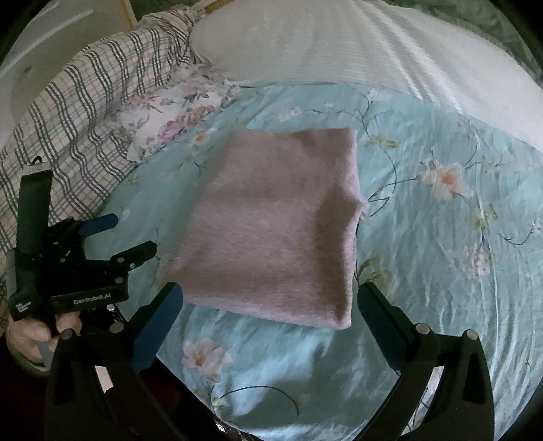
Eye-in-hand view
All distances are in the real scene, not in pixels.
### how far between the spot at (245, 317) and the spot at (184, 339)
Answer in a sentence.
That's roughly 82mm.

### how far between the spot at (357, 262) and the spot at (241, 166)
Answer in a sentence.
That's roughly 206mm.

### how far between the spot at (426, 131) and the spot at (288, 164)
Answer in a sentence.
That's roughly 307mm.

### What is the distance between the camera and the spot at (241, 166)? Tell me briefly.
Around 296mm.

